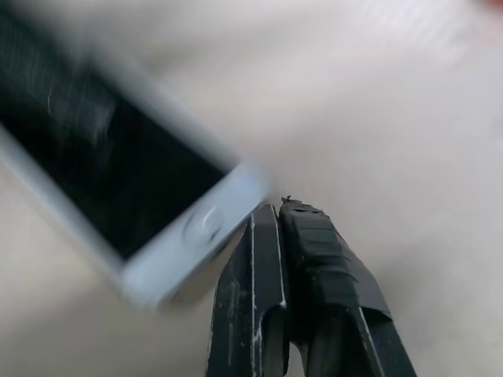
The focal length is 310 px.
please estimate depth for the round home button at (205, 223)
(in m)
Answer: 0.104 meters from the camera.
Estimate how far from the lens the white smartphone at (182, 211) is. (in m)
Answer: The depth is 0.106 meters.
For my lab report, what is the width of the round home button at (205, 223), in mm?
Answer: Approximately 11 millimeters.
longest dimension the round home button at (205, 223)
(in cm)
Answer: 1.5 centimeters, roughly.
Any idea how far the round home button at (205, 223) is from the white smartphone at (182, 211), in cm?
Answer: approx 0.9 centimeters
